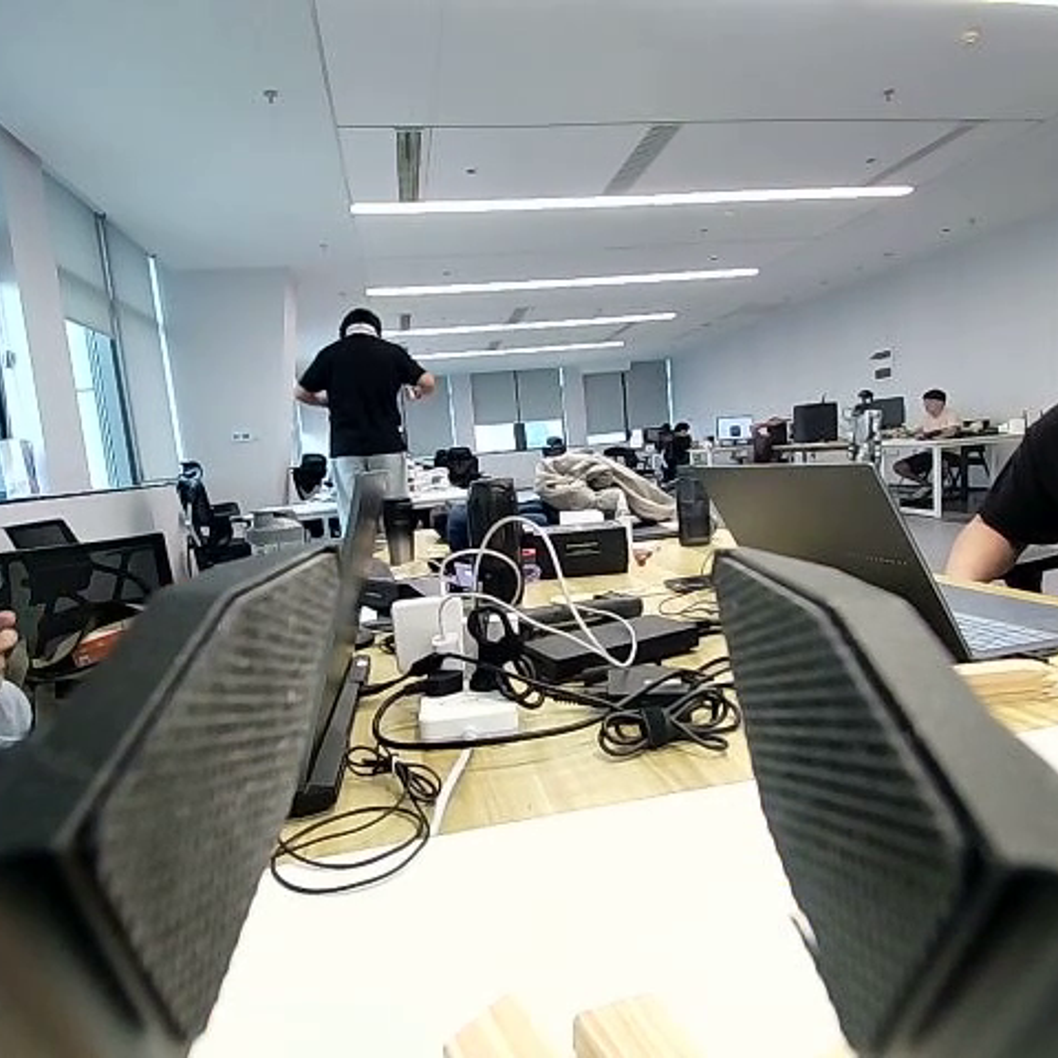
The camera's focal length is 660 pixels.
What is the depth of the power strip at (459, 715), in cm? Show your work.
Real span: about 9.1 cm
Endpoints: (419, 719), (517, 711)
Apparent span = sqrt((517 - 419)^2 + (719 - 711)^2) = 98 px
Depth = focal length * real span / apparent span = 660 * 9.1 / 98 = 61.3 cm
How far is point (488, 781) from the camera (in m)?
0.536
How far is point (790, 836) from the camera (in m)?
0.078
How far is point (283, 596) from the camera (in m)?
0.082
